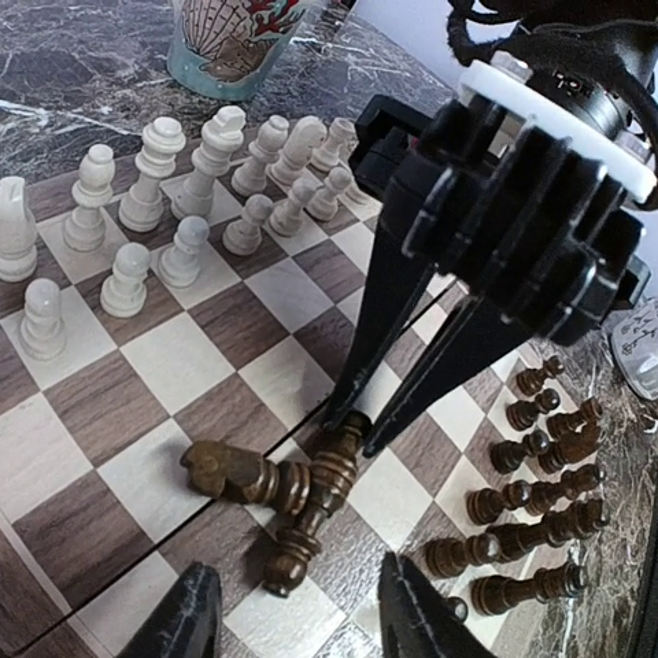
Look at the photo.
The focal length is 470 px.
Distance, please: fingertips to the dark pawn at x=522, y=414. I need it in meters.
0.168 m.
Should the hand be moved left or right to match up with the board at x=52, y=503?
Left.
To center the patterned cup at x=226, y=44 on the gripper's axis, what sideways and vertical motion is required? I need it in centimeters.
4.5 cm to the left and 14.9 cm up.
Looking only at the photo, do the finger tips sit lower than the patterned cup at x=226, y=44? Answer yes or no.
Yes.
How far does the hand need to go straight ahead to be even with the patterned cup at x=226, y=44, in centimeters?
25.5 cm.
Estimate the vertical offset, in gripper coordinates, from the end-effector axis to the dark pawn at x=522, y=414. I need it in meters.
0.039 m down.
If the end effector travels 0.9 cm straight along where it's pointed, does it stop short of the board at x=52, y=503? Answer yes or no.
Yes.
